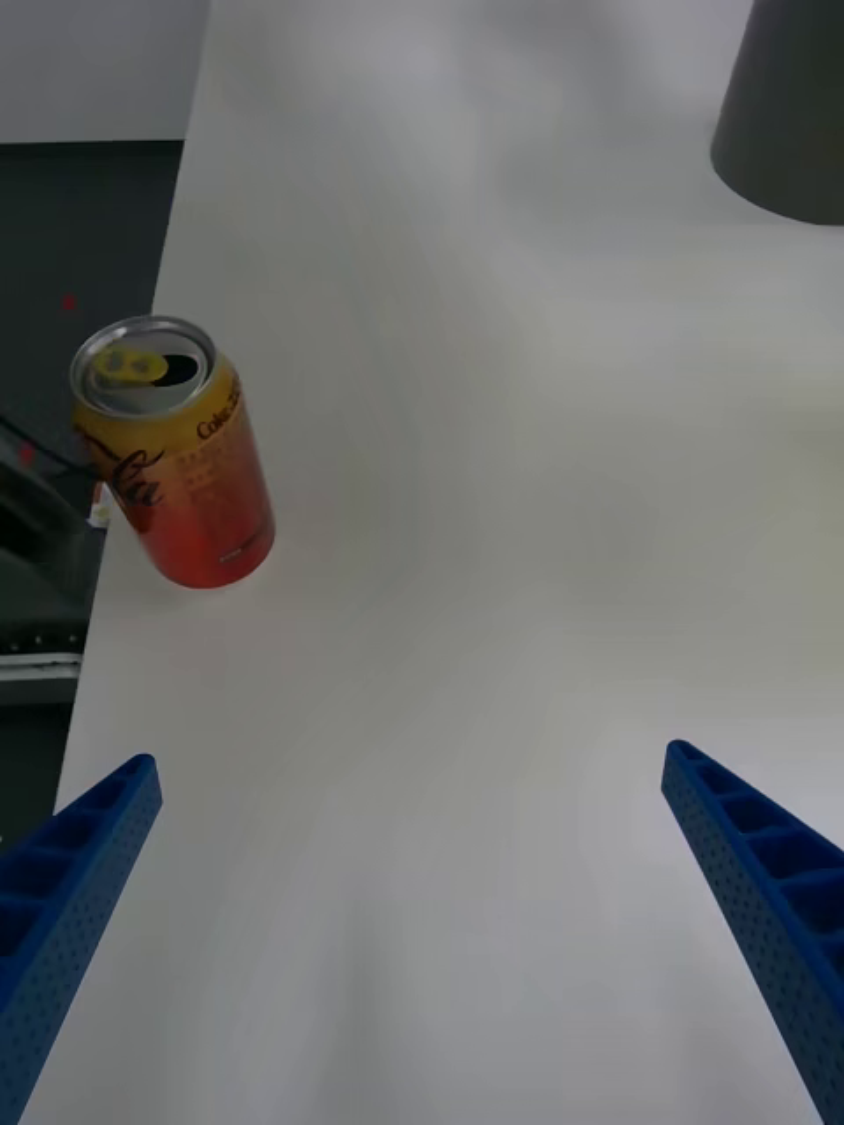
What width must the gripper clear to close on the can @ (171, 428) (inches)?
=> 2.4in.
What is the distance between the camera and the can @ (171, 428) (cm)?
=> 24.9cm.
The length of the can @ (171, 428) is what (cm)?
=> 12.5cm.
